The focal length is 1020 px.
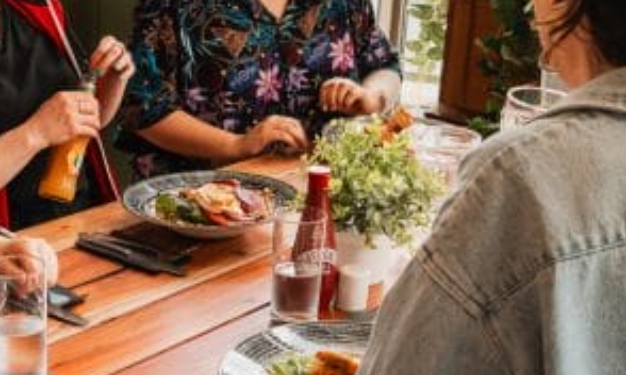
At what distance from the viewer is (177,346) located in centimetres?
138

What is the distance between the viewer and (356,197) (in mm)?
1471

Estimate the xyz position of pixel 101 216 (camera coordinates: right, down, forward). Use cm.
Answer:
(-38, 5, 181)

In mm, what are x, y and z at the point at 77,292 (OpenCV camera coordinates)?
(-348, 156, 1505)

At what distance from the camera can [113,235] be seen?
1719mm

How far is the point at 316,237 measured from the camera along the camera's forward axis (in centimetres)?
142

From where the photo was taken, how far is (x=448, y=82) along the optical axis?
2.95 meters

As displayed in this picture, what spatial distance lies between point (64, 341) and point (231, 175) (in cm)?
67

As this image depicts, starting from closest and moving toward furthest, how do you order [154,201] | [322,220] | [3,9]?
[322,220] < [154,201] < [3,9]

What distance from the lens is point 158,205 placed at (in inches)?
69.7

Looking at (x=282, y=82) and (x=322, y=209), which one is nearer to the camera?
(x=322, y=209)

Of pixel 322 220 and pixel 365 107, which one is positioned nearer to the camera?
pixel 322 220

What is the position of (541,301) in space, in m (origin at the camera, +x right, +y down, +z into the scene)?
(0.17, 0.08, 0.77)

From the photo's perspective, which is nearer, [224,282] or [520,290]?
[520,290]

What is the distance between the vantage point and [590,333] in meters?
0.78

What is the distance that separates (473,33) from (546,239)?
2.17 m

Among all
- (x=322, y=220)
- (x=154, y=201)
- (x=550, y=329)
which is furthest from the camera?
(x=154, y=201)

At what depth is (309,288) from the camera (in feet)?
4.65

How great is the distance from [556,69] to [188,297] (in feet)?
2.44

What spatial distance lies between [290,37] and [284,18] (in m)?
0.05

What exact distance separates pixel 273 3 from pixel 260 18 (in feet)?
0.23

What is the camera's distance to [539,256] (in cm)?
77

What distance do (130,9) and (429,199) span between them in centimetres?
166
